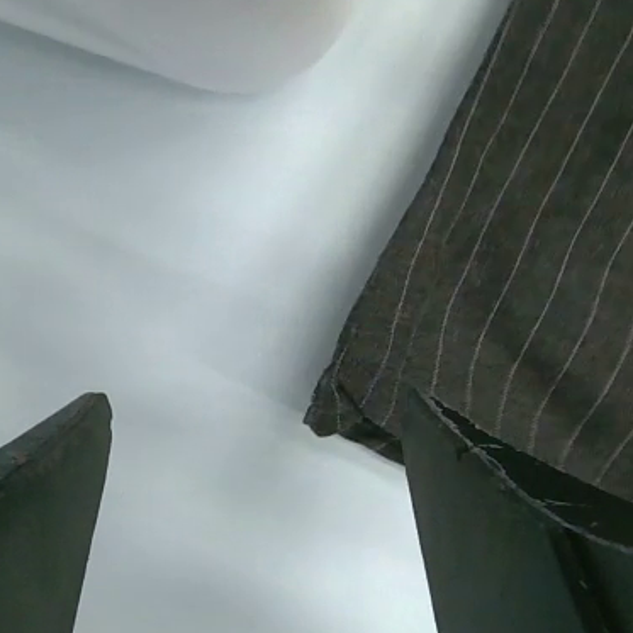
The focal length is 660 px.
remaining fingertip advance to the striped cloth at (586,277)?
4.8 cm
To grab the striped cloth, do I steer left or right?
right
